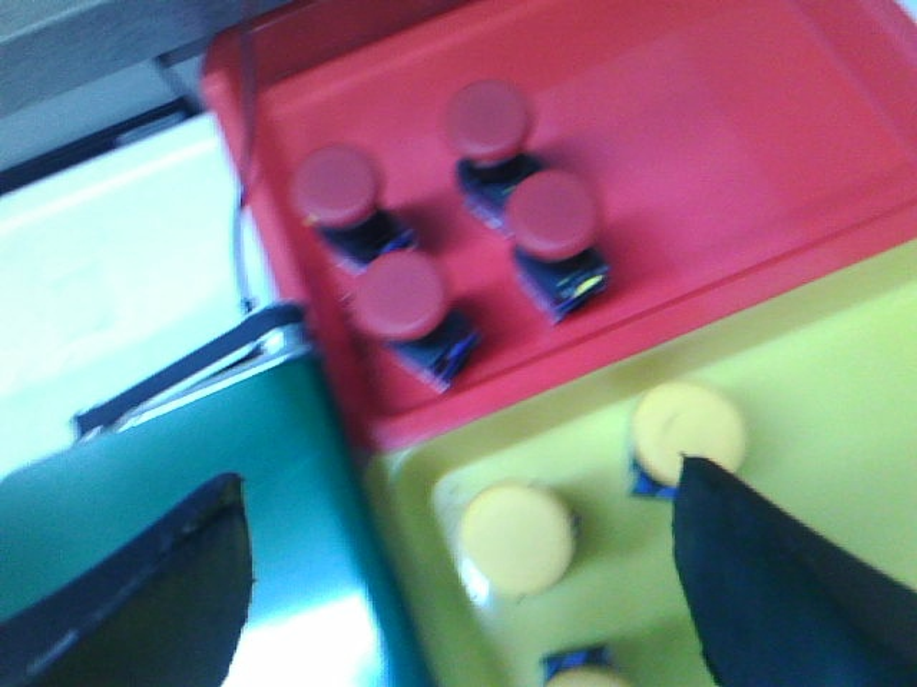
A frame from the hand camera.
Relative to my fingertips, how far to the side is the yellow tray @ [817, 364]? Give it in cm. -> 15.9 centimeters right.
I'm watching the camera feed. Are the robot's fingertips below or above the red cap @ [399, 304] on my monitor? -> Below.
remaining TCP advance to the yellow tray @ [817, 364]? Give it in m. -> 0.186 meters.
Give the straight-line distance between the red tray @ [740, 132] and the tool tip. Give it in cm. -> 30.4 centimeters.
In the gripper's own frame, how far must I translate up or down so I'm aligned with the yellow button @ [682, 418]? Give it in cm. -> 4.2 centimeters down.
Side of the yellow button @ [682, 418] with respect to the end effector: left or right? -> Right.
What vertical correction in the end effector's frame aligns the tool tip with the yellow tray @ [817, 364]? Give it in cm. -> 5.4 centimeters down.
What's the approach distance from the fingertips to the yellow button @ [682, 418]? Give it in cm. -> 11.4 centimeters.
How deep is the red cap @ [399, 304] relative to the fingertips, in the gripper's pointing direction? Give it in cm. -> 15.4 centimeters.
